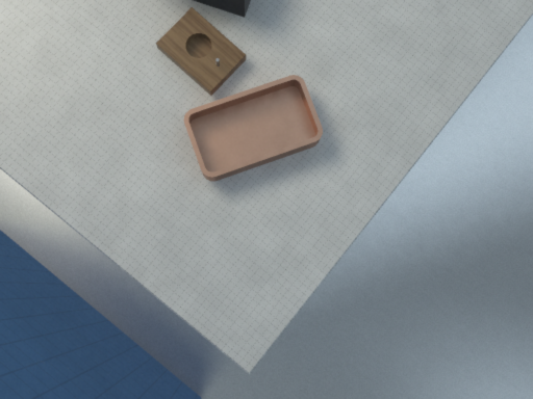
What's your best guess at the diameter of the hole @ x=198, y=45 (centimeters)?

3.7

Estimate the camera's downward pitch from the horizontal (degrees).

82

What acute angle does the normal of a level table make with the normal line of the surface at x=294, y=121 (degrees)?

0

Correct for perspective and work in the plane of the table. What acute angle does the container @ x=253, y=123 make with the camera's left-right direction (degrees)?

20

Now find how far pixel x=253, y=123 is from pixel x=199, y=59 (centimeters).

11.8

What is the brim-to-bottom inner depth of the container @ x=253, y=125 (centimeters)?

2.9

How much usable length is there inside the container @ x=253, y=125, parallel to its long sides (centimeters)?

16.3

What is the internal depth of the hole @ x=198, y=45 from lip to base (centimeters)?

1.6

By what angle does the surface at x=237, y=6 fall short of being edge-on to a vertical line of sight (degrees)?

0

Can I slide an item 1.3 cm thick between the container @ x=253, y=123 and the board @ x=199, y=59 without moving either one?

Yes.

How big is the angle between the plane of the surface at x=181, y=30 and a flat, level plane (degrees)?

0

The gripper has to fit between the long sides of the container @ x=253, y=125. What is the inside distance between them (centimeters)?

8.7

